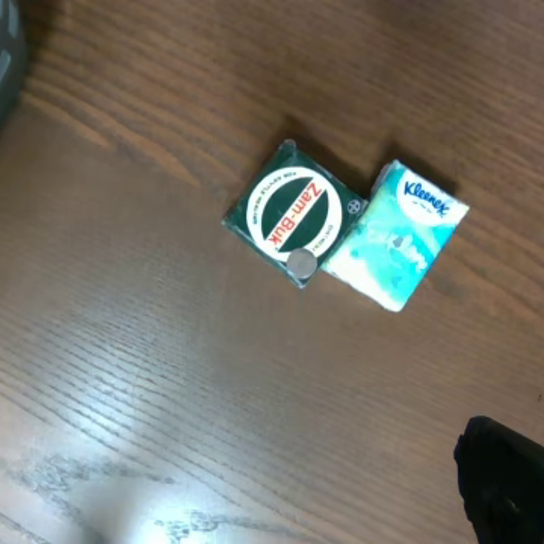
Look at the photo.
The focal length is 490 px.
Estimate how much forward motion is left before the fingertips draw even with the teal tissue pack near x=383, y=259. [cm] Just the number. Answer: 18.5
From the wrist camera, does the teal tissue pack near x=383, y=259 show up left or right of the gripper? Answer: right
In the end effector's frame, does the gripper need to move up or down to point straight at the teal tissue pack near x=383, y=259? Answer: down
